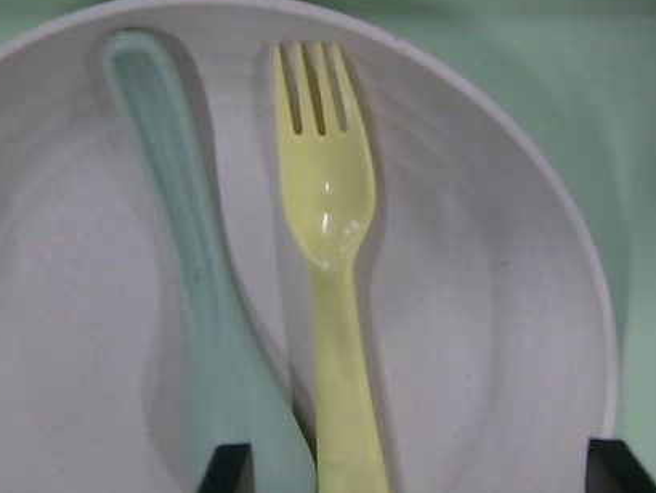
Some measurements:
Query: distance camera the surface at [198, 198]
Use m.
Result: 0.198m.
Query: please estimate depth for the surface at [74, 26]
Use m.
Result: Looks like 0.170m.
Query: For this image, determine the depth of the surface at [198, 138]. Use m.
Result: Estimated at 0.195m.
